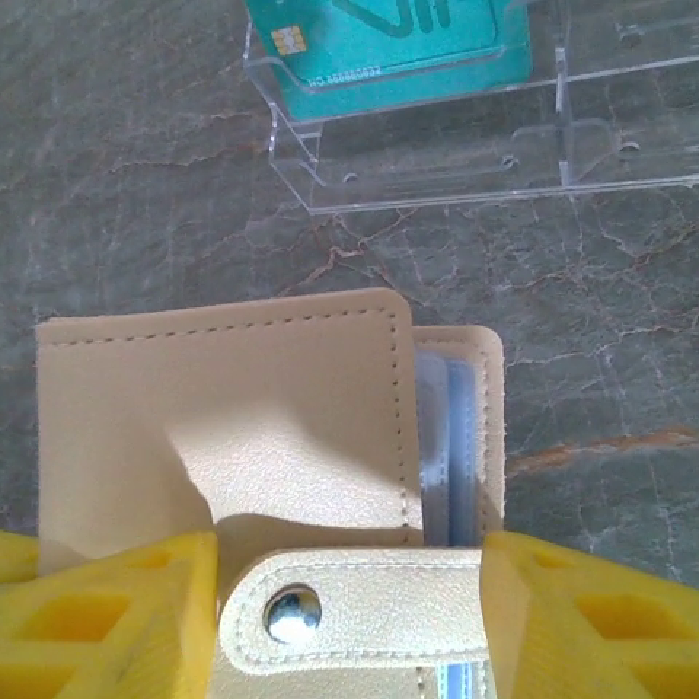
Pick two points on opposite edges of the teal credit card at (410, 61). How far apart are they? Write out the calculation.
Real span ≈ 9.7 cm
Edge pixels: (248, 61), (530, 61)
Span in the image = 530 - 248 = 282 px
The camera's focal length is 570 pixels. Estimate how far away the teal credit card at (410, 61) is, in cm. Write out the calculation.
Distance = focal length · real span / span in the image = 570 · 9.7 / 282 = 19.6 cm
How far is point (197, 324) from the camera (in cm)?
9.0
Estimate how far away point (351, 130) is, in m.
0.23
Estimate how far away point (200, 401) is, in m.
0.09
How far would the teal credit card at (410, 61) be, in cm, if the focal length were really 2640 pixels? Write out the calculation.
Distance = focal length · real span / span in the image = 2640 · 9.7 / 282 = 90.8 cm
